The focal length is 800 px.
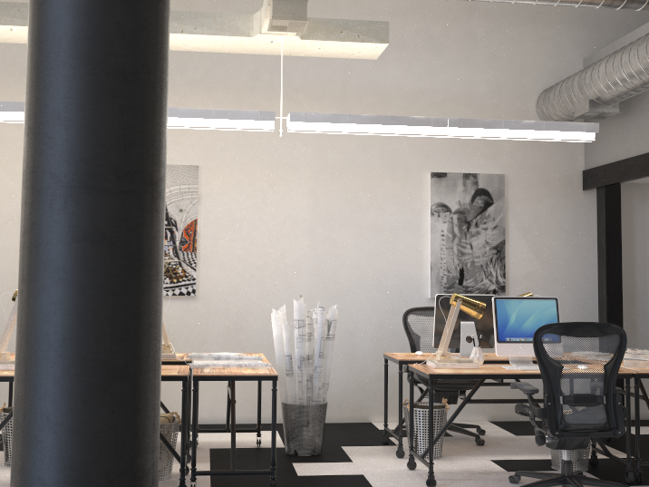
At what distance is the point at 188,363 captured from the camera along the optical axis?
18.9 ft

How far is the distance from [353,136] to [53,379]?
5165mm

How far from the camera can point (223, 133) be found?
7.37 m

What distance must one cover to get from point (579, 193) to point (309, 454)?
3.79 meters

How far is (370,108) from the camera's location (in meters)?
7.58

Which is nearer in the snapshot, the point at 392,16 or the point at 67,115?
the point at 67,115

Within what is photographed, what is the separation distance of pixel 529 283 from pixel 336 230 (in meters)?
1.93

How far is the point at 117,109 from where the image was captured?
282 centimetres

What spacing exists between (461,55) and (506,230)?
1738mm

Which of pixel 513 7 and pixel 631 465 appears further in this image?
pixel 513 7

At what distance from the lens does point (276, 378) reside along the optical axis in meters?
5.00

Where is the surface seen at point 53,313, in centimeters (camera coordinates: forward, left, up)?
(276, 94, -24)

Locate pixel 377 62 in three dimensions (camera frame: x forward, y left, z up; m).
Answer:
(7.61, -0.50, 1.73)

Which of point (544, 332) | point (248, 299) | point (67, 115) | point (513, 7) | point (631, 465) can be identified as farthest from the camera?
point (513, 7)

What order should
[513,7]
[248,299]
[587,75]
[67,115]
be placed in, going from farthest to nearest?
[513,7] → [248,299] → [587,75] → [67,115]

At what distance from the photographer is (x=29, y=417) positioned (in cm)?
278

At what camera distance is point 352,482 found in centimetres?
527

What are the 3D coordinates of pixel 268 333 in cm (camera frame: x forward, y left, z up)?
(736, 51, -82)

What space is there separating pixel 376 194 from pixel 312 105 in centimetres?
103

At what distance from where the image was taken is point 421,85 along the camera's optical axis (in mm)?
7668

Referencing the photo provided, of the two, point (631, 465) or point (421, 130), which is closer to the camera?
point (631, 465)

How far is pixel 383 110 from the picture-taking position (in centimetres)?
760

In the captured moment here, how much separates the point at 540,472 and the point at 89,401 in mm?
3405
